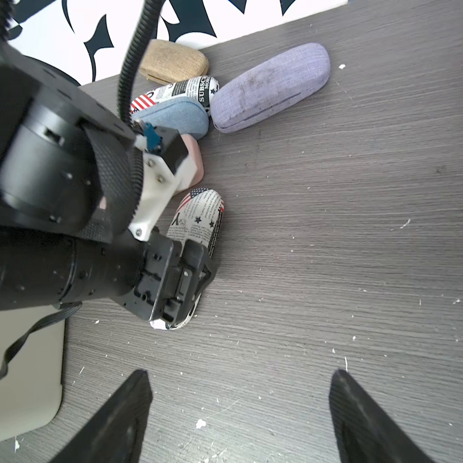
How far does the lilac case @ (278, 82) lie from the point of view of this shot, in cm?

31.4 cm

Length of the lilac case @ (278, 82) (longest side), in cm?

15.8 cm

